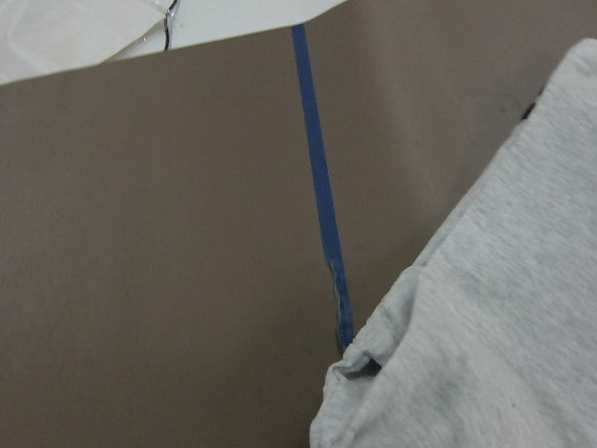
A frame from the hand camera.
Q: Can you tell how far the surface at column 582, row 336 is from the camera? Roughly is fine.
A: The distance from the camera to the surface at column 582, row 336 is 0.22 meters.
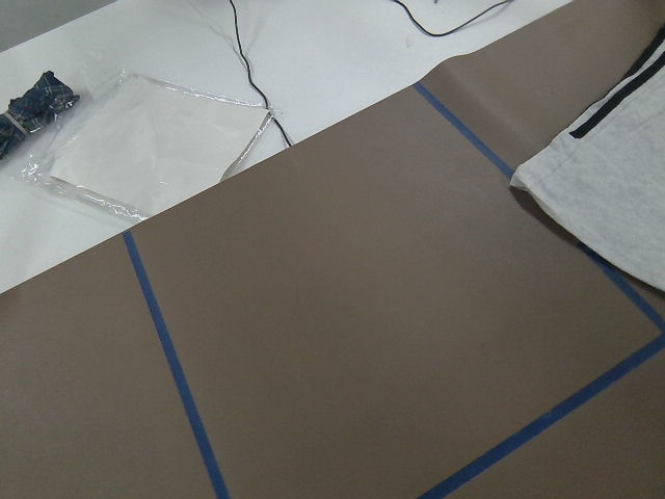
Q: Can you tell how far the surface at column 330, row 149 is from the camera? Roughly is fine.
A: The distance from the camera to the surface at column 330, row 149 is 0.59 meters.
